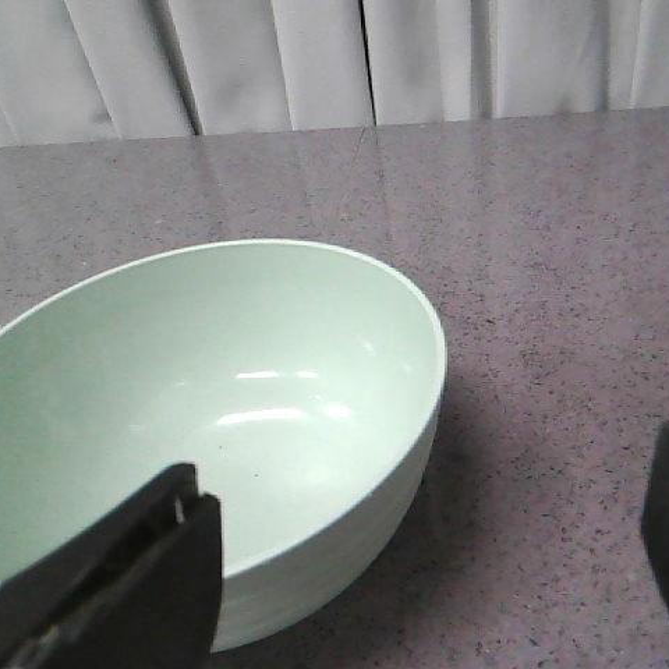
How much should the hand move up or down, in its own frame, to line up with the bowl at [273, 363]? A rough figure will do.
Down 3 in.
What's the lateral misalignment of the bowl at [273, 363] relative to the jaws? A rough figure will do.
Left 3 in.
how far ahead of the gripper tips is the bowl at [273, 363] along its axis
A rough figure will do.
9 in.
